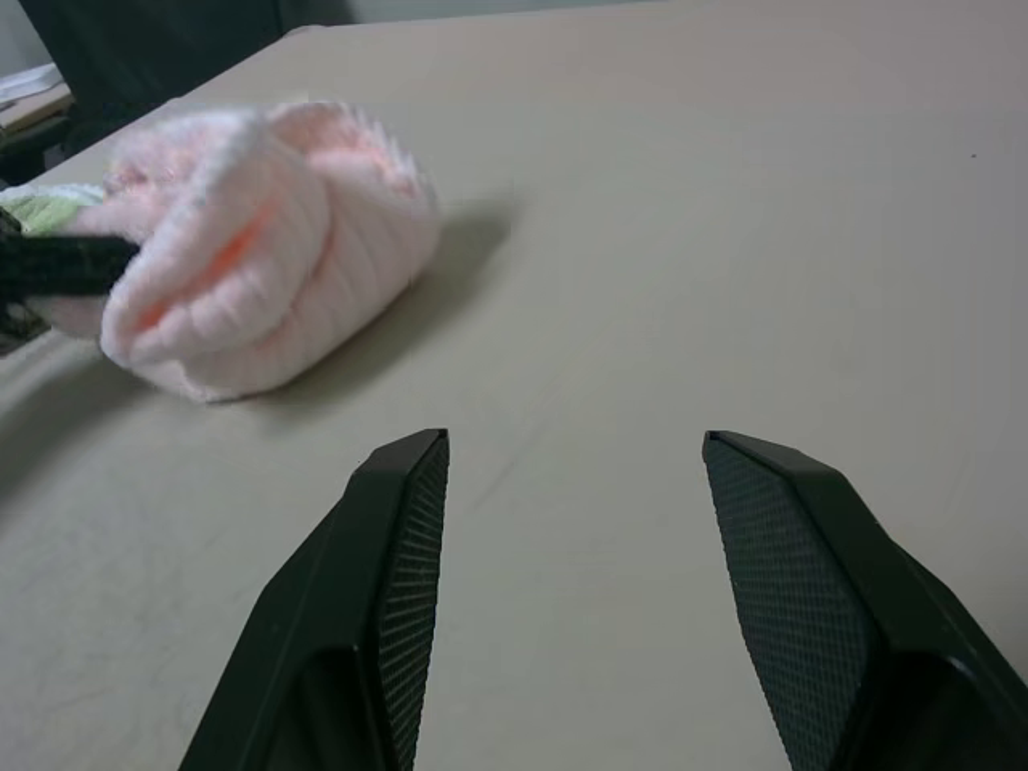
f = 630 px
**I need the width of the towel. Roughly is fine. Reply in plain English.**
Width-wise, the towel comes in at 15 centimeters.

